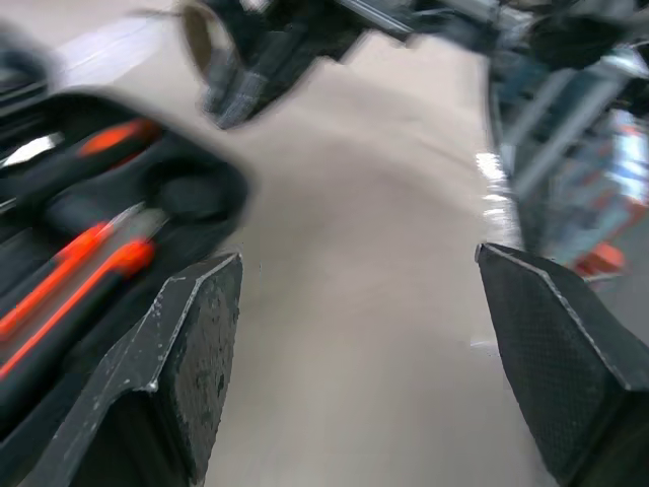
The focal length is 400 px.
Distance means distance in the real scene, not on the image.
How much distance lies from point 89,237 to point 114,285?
0.03 m

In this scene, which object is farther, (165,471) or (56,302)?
(56,302)

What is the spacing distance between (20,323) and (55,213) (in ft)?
0.18

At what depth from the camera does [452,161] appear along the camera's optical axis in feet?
1.24

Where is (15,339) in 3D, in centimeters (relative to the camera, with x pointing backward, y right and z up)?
(-14.7, -11.5, -3.6)

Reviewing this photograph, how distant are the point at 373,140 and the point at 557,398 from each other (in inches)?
12.26

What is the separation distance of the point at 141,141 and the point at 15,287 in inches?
4.12

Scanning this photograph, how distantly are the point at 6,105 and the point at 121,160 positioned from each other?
0.06 meters

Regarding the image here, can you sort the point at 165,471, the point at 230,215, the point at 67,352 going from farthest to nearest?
1. the point at 230,215
2. the point at 67,352
3. the point at 165,471

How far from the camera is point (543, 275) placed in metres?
0.07

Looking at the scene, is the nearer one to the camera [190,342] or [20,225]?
[190,342]

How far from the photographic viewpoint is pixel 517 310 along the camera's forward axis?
81mm

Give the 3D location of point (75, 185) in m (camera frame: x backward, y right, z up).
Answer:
(-0.194, -0.122, 0.029)

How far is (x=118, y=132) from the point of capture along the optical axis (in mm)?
225

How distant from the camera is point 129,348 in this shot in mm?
61

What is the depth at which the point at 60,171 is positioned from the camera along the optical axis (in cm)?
19.6

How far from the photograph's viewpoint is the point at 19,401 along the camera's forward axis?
5.42 inches

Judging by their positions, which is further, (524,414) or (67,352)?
(67,352)

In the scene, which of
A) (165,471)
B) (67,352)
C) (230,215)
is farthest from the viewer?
(230,215)

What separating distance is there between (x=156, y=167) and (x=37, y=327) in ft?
0.34

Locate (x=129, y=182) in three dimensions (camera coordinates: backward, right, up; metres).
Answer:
(-0.207, -0.102, 0.032)

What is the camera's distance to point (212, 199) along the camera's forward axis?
0.22 m

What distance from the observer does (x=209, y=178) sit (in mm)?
227
